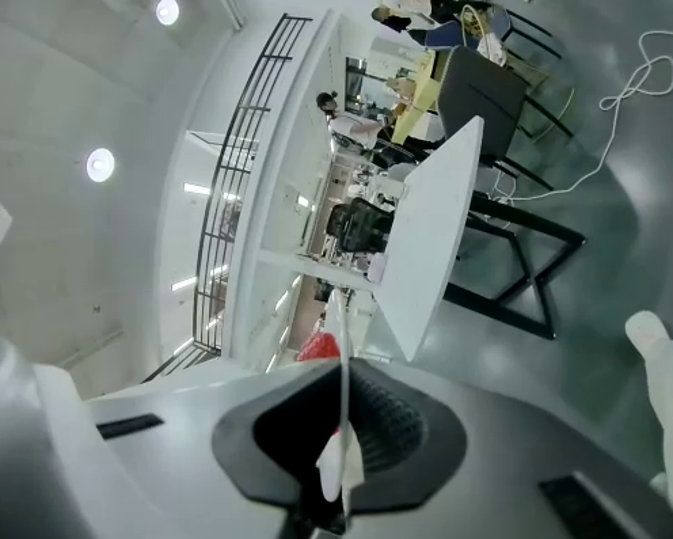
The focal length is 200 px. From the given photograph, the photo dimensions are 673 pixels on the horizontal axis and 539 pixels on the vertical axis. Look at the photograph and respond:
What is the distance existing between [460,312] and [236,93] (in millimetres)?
5334

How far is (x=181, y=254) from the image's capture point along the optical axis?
17.383ft

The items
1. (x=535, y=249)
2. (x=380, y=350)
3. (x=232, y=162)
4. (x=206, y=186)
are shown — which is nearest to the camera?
(x=535, y=249)

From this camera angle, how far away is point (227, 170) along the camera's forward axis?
3448 millimetres

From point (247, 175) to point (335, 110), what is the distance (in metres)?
2.211

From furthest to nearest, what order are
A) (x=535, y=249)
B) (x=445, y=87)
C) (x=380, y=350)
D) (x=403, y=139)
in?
(x=380, y=350), (x=403, y=139), (x=535, y=249), (x=445, y=87)

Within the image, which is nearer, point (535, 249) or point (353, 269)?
point (535, 249)

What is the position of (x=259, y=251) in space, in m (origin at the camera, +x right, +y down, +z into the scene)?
(-1.375, -0.307, 3.553)

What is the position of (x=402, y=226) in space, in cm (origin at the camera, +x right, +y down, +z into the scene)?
(30.9, -20.3, 92.0)

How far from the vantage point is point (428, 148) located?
2.213 m

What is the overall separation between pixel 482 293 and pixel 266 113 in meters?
4.477

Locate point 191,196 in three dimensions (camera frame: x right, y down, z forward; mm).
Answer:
(-4184, -2056, 5036)

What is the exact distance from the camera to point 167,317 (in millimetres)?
5190

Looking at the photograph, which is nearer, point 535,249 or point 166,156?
point 535,249

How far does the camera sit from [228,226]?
3.693 m

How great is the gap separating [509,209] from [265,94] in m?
4.649

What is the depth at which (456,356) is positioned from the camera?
1.265m

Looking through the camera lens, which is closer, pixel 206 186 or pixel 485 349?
pixel 485 349

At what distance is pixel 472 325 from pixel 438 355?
0.427 m

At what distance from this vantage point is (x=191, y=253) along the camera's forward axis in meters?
5.767

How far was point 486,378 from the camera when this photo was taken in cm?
93.3

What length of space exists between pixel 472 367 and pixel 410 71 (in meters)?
2.520

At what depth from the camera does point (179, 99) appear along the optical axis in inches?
111.25
